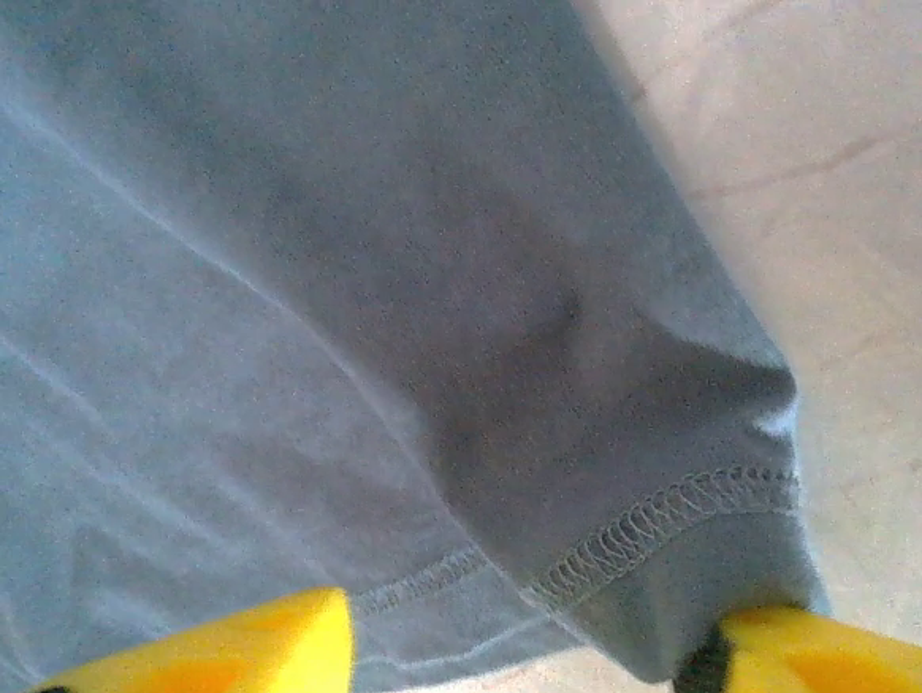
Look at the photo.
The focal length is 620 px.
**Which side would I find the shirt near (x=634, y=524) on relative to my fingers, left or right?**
For alignment with the shirt near (x=634, y=524), the direction of travel is right.

